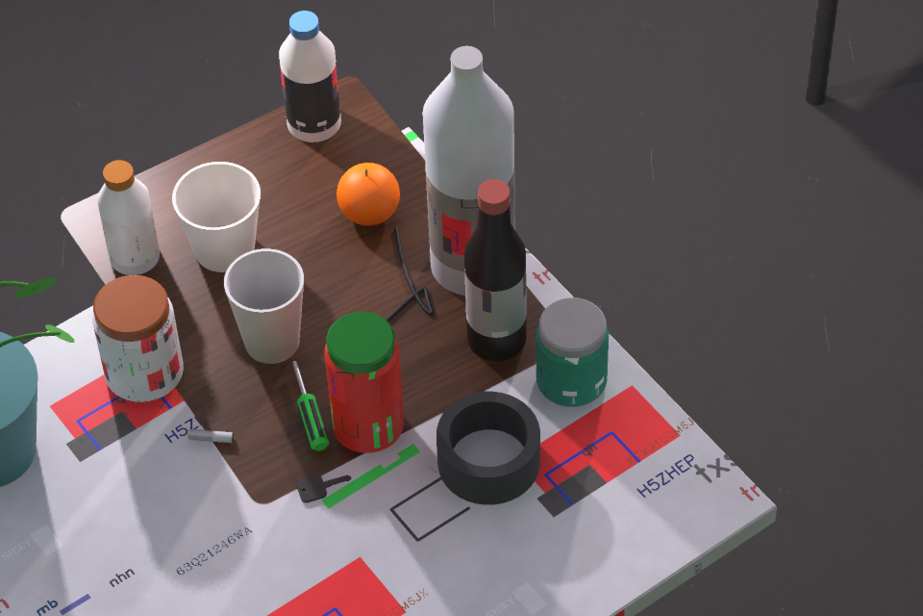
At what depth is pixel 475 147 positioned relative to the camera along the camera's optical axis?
8.138ft

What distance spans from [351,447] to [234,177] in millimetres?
326

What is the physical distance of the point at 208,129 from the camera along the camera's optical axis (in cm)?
366.2

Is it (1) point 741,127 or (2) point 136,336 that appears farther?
(1) point 741,127

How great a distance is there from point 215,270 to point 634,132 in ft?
3.58

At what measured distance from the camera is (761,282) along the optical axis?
3476mm

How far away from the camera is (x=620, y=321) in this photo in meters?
3.44

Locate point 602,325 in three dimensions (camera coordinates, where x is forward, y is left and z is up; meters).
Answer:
(2.519, -0.136, -0.017)

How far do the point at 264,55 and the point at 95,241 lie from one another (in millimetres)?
1071

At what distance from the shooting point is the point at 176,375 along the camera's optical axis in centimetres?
258.9

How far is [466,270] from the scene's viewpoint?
252.7 centimetres

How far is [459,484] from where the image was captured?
2.50 meters

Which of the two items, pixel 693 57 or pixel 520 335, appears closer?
pixel 520 335

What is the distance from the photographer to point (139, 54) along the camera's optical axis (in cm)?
375.2

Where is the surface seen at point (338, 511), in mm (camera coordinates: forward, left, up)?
(2512, 118, -196)

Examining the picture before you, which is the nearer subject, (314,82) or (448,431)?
(448,431)

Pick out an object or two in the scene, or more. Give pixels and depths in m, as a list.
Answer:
- cup [218,212]: 2.711 m

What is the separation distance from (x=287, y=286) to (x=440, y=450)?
24.6 cm
